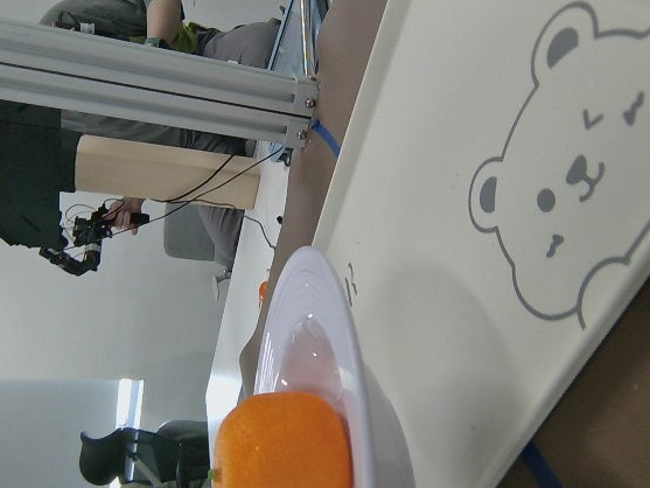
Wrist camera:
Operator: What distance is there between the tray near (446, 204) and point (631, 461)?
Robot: roughly 0.15m
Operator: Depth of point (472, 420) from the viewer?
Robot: roughly 0.25m
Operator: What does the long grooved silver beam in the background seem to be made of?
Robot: Metal, likely aluminium
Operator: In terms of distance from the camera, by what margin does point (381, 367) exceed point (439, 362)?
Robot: roughly 0.06m
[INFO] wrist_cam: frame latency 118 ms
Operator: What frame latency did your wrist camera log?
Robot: The logged frame latency was 118 ms.
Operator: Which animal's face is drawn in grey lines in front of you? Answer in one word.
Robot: Bear
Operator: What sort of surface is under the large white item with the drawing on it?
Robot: A brown surface with blue tape
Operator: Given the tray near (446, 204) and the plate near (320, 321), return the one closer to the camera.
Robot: the plate
